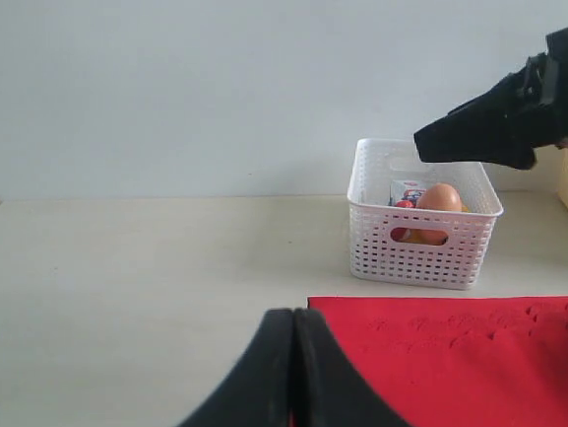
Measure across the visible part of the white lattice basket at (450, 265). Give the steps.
True span ≈ 13.4 cm
Edges: (350, 205), (493, 224)
Span in the image = √((493 − 350)² + (224 − 205)²) = 144 px
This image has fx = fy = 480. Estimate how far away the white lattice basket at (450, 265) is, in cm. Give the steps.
Depth = focal length × true span ÷ span in the image = 480 × 13.4 ÷ 144 = 44.7 cm
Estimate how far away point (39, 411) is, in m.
0.360
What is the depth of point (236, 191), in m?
0.697
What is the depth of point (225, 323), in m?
0.444
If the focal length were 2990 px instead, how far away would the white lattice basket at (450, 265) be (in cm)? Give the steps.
Depth = focal length × true span ÷ span in the image = 2990 × 13.4 ÷ 144 = 278.2 cm
